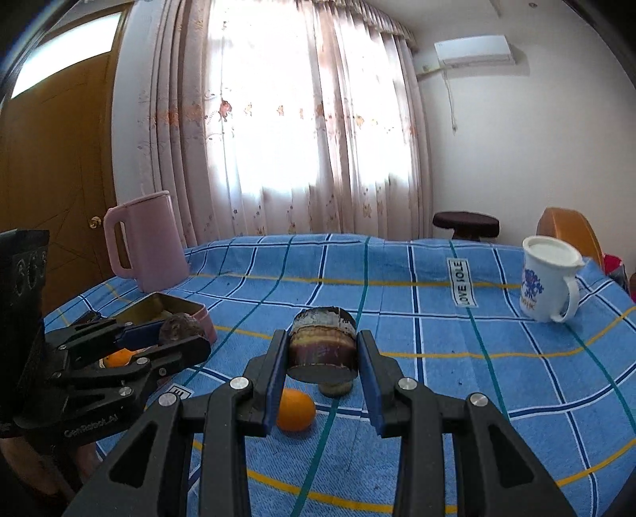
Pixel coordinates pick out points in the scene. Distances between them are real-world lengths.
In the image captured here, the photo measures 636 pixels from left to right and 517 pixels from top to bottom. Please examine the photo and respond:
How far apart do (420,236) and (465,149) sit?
1.021 m

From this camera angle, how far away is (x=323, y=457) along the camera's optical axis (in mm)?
140

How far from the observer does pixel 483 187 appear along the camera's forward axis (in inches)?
72.62

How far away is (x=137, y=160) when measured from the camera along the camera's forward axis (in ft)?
2.469

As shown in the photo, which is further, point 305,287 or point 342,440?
point 305,287

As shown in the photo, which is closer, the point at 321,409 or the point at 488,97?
the point at 321,409

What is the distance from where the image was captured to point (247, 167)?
1123 mm

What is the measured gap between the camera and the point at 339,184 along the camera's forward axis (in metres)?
1.517

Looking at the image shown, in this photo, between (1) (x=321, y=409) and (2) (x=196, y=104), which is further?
(2) (x=196, y=104)

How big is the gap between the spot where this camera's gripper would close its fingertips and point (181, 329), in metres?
0.096

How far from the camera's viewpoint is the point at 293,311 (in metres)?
0.336

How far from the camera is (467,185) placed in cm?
196.4

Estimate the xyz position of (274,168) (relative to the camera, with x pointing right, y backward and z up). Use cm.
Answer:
(-25.6, -124.2, 58.1)

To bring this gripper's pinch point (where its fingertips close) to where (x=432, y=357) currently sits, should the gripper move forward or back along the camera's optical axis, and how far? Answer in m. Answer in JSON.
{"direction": "forward", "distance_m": 0.091}

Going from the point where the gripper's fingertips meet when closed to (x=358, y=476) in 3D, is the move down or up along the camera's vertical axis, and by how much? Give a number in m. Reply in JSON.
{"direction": "down", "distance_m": 0.100}

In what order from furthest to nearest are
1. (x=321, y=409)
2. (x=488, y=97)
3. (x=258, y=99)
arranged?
(x=488, y=97)
(x=258, y=99)
(x=321, y=409)

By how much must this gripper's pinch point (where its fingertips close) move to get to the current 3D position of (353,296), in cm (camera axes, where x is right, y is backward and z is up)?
(4.8, -23.2, 0.3)

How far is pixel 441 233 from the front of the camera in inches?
84.39

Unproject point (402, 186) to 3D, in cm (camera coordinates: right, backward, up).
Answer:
(70.9, -194.6, 76.1)

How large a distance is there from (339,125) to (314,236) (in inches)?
50.61

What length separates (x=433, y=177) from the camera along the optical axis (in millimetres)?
2208

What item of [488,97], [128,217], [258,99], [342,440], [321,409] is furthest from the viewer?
[488,97]

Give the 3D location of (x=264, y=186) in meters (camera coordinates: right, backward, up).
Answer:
(-0.309, -1.262, 0.480)

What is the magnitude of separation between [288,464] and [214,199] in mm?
1154

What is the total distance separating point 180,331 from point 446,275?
0.356 metres

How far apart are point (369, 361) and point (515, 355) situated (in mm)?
220

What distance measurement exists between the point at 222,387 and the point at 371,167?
1.858 m
